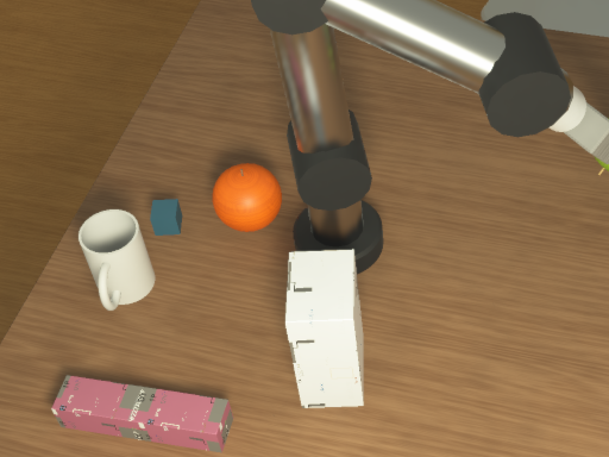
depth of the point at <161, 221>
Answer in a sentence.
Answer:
It's roughly 139 centimetres from the lens.
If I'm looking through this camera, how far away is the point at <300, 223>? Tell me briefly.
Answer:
Depth: 136 centimetres.
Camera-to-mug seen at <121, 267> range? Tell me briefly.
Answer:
130 centimetres.
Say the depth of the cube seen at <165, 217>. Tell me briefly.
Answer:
Roughly 139 centimetres from the viewpoint.
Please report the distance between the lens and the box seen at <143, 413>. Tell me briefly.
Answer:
Maybe 120 centimetres.
